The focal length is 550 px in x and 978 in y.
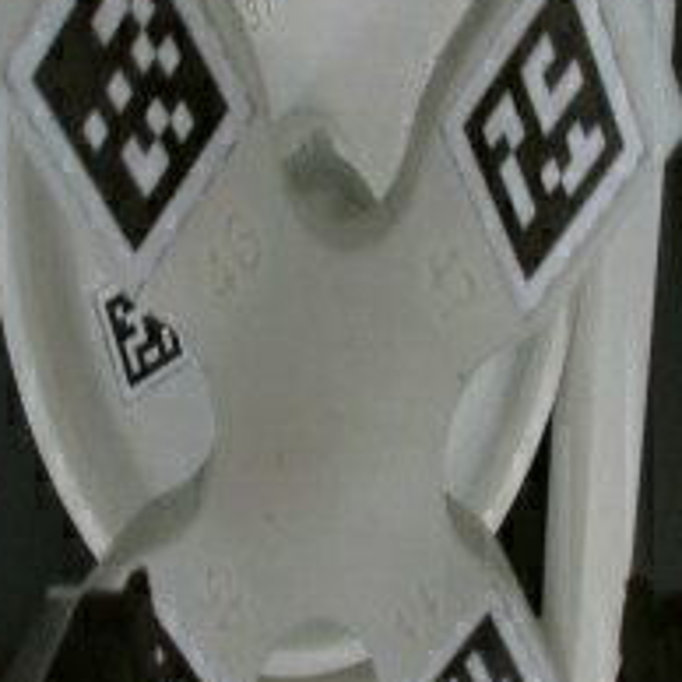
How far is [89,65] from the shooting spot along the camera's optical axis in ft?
0.262

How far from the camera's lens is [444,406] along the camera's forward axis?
0.097 meters

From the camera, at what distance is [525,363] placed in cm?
21.9

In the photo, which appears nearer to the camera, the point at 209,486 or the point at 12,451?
the point at 209,486

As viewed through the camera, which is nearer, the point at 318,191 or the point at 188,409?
the point at 318,191

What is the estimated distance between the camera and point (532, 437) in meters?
0.217

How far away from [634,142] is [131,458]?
0.581 feet

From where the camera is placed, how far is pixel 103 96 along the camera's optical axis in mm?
81

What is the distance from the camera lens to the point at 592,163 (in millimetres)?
91

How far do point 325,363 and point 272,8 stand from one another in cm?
11.7

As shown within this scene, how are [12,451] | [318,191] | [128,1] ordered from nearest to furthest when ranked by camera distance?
[128,1] → [318,191] → [12,451]

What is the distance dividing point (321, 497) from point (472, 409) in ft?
0.450

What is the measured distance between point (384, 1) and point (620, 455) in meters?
0.128

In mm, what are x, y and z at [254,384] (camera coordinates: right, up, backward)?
(-14, -4, -92)

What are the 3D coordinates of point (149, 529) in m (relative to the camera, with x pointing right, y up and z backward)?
(-0.032, -0.017, -0.092)

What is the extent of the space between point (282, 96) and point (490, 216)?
0.117 metres

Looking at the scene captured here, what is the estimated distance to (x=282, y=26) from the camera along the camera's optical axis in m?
0.189

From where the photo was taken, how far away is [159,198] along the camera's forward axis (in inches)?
3.33

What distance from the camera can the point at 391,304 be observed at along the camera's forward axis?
0.301 ft

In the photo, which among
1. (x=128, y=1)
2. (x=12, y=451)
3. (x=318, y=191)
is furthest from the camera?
(x=12, y=451)

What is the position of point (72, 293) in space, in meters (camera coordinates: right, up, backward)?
(-0.093, 0.009, -0.194)

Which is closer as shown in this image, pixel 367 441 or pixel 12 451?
pixel 367 441
